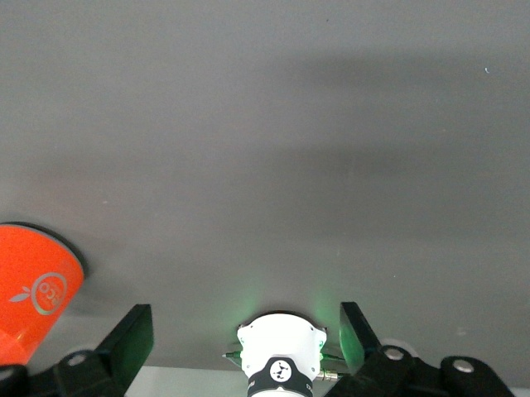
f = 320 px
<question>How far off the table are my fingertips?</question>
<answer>The tips are 30.1 centimeters up.</answer>
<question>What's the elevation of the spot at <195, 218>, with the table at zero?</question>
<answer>Its height is 0.0 centimeters.</answer>
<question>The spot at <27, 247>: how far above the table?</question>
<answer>Its height is 4.8 centimeters.</answer>
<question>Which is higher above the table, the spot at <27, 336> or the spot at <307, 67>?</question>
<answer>It's the spot at <27, 336>.</answer>
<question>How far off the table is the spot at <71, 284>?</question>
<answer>Its height is 5.2 centimeters.</answer>
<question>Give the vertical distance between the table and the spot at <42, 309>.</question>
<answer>It's 11.7 centimeters up.</answer>
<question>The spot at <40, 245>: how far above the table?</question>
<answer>It's 3.6 centimeters up.</answer>
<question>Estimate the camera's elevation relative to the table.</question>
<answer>It's 39.7 centimeters up.</answer>
